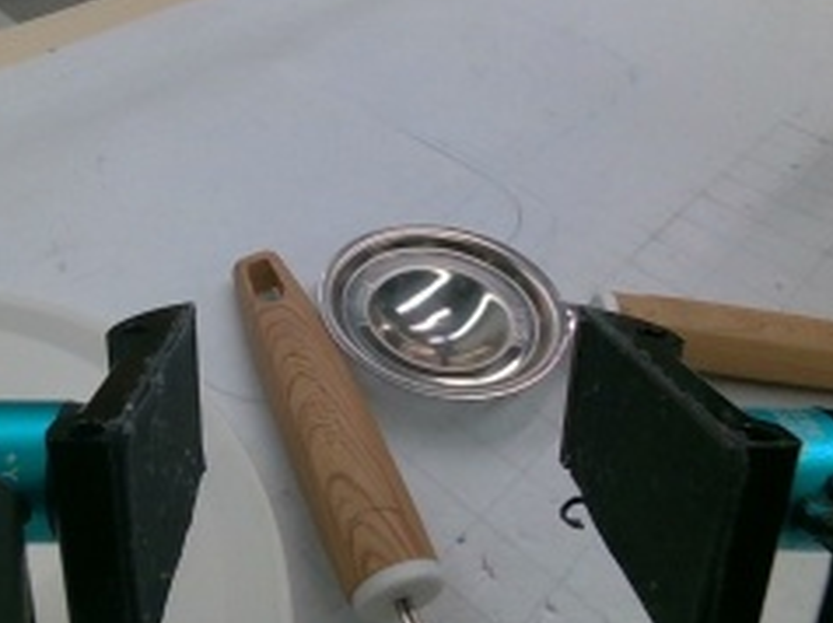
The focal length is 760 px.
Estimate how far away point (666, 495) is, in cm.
8.0
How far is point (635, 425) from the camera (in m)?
0.087
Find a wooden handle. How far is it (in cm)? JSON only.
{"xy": [323, 418], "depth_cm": 18.4}
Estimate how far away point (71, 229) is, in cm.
26.4
